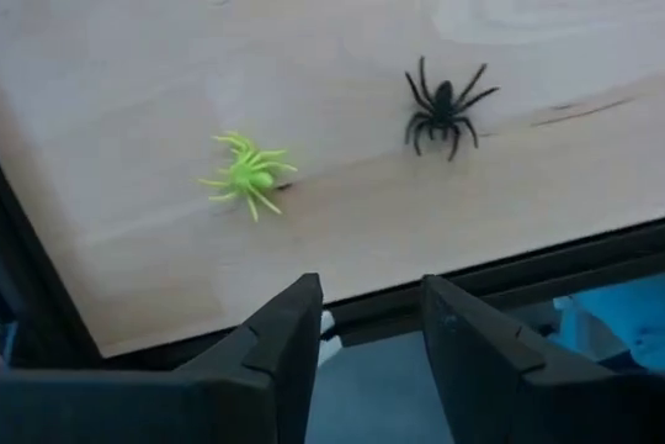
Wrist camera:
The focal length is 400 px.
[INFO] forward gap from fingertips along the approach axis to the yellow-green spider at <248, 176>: 5.5 cm
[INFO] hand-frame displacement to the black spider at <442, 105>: right by 2.7 cm / up by 4.7 cm / forward by 5.2 cm
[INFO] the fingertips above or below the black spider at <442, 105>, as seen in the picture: below
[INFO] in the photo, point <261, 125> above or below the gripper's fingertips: above
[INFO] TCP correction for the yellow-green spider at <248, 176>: left by 4.5 cm / up by 2.0 cm
